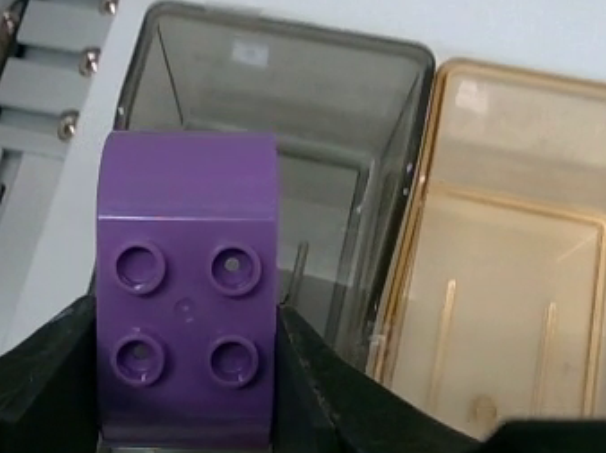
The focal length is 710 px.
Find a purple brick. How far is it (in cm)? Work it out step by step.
Pixel: (189, 199)
Edge pixels: (186, 133), (186, 446)
Span in pixels = 446 - 133 = 313 px
Physical span ~ 5.9 cm
Distance = focal length * physical span / span in pixels = 710 * 5.9 / 313 = 13.4 cm
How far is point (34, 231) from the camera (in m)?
0.268
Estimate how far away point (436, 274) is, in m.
0.232
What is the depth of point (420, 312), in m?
0.230
